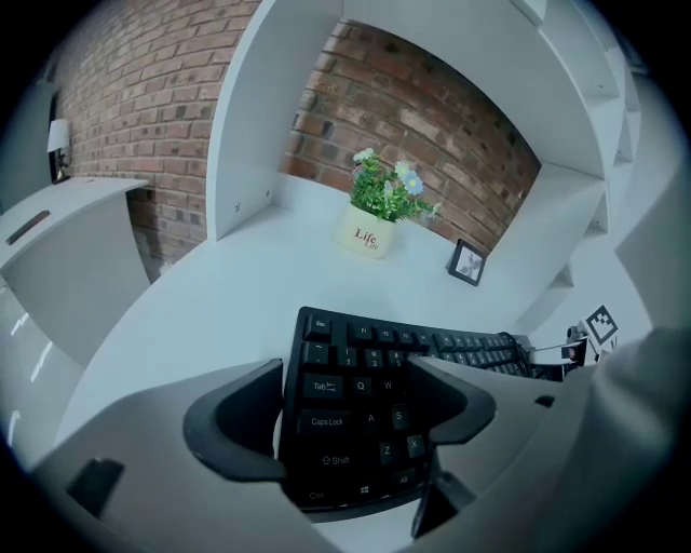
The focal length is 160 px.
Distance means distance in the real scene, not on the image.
The spot at column 252, row 346 lies at a distance from the spot at column 362, row 285 of about 16.2 cm.
The spot at column 252, row 346 appears at a camera distance of 11.7 cm.
The camera depth at the spot at column 315, row 267 is 22.8 cm.
In this image, the depth of the spot at column 451, row 262 is roughly 44.1 cm.
In the comparison between the spot at column 427, row 173 and the spot at column 219, row 231, the closer to the camera is the spot at column 219, row 231.
From where the picture was taken, the spot at column 336, row 267 is about 24.7 cm away.
